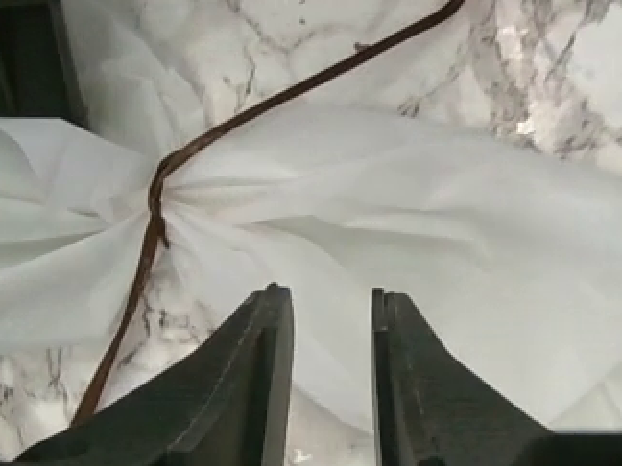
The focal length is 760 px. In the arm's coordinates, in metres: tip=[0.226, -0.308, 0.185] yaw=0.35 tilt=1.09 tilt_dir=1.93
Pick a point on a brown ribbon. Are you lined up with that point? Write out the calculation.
Brown ribbon: at (156, 234)
Where the gripper would land, going straight down: (353, 345)
Gap right in the image ≈ -0.077 m
Gap up in the image ≈ 0.042 m
Image right, in the arm's axes = (cos(yaw), sin(yaw)) = (cos(0.35), sin(0.35)) = (0.939, 0.343)
Image up, in the arm's axes = (-sin(yaw), cos(yaw)) = (-0.343, 0.939)
Move = gap right × image right + gap up × image up = -0.077 × (0.939, 0.343) + 0.042 × (-0.343, 0.939) = (-0.087, 0.013) m
New position = tip + move = (0.226, -0.308) + (-0.087, 0.013) = (0.139, -0.295) m
Distance to move = √((-0.087)² + 0.013²) = 0.088 m
Lined up (within 0.02 m)? 0.088 ≥ 0.02, so no
